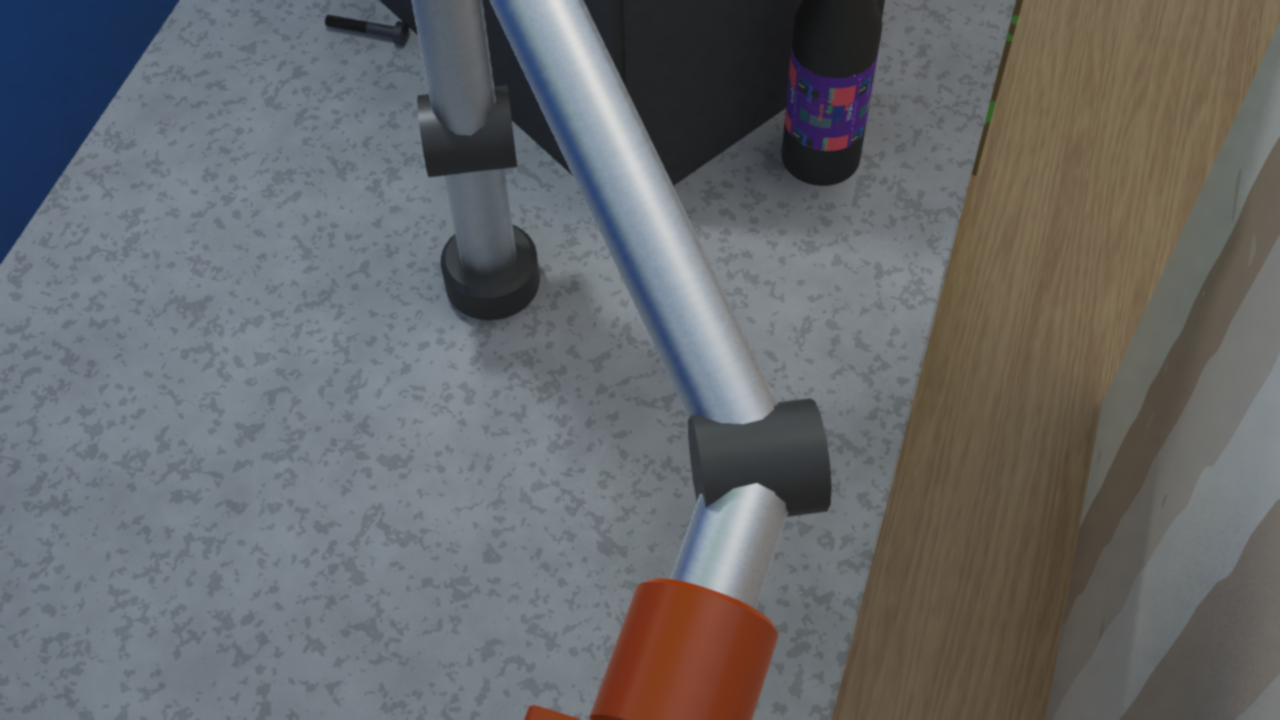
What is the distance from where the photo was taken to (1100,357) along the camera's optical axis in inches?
74.97

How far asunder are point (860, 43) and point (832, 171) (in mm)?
127

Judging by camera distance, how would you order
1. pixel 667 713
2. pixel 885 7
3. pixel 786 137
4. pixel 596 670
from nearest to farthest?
pixel 667 713
pixel 596 670
pixel 786 137
pixel 885 7

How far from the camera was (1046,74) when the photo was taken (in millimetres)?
2168

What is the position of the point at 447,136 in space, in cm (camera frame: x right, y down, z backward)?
(-11.7, -13.6, -91.8)

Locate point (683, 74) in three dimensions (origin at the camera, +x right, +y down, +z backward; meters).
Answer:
(0.030, -0.196, -1.036)

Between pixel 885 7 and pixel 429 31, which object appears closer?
pixel 429 31

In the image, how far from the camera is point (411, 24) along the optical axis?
3.981ft

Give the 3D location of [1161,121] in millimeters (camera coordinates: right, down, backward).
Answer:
(733, -335, -2117)

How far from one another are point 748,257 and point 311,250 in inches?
12.55

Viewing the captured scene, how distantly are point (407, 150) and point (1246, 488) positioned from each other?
0.649 m

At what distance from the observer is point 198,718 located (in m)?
0.908

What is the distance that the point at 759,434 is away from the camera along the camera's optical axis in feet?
2.162

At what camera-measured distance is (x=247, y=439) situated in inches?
39.90

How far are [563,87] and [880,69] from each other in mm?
564

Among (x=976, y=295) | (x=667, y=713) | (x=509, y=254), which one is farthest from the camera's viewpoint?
(x=976, y=295)

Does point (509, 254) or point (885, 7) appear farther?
point (885, 7)

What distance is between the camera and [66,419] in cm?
102.4

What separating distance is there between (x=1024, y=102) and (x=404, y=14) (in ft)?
3.895

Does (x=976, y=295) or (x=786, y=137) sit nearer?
(x=786, y=137)

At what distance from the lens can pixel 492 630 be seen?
3.072 ft

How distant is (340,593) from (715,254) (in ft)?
1.182

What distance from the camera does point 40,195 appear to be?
1.355 metres
